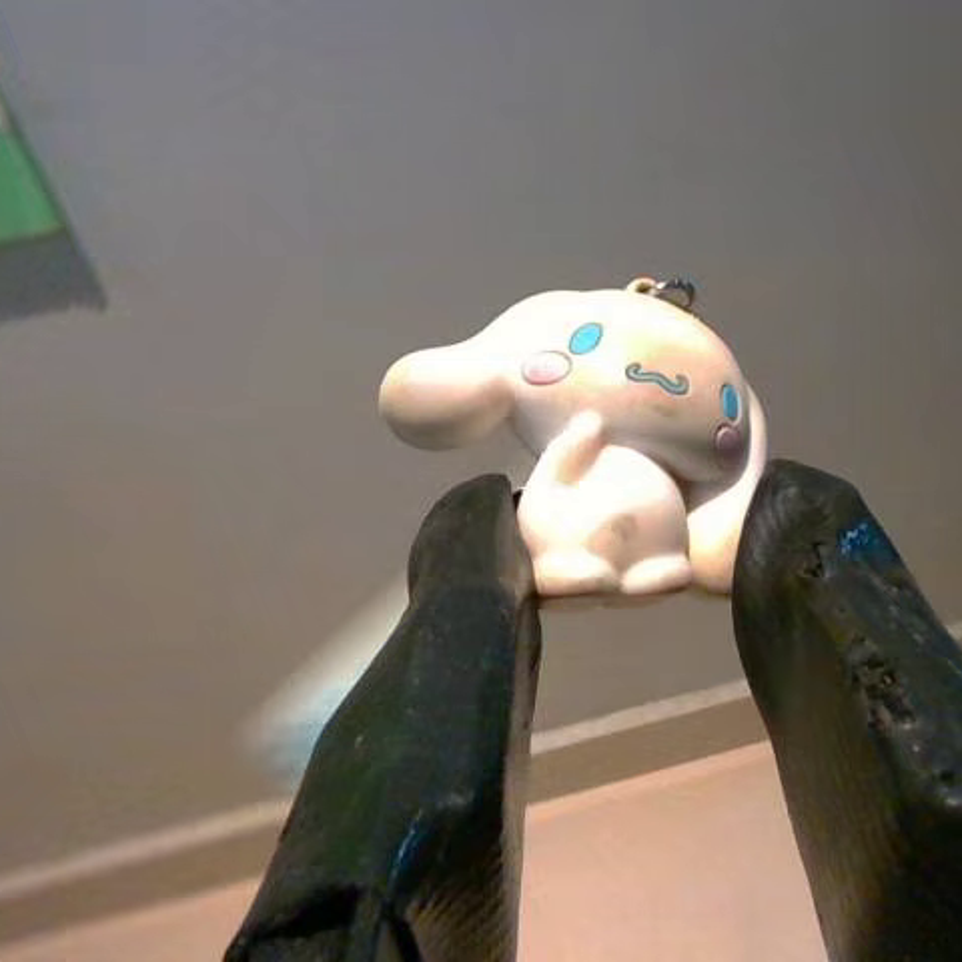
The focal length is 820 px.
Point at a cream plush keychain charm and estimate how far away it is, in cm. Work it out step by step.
Location: (616, 385)
Edges: (569, 291), (576, 593)
Size in pixels = sqrt((576 - 569)**2 + (593 - 291)**2) = 302 px
Physical size ~ 3.7 cm
Depth = focal length * physical size / size in pixels = 820 * 3.7 / 302 = 10.0 cm
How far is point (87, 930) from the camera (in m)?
0.829
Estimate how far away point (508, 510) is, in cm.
9.1
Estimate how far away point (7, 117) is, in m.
0.382
